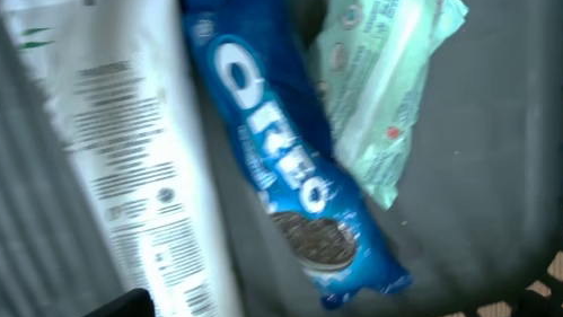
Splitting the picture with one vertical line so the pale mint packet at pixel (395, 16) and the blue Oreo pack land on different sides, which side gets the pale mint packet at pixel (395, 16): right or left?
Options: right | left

right

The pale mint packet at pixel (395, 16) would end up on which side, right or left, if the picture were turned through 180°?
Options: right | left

left

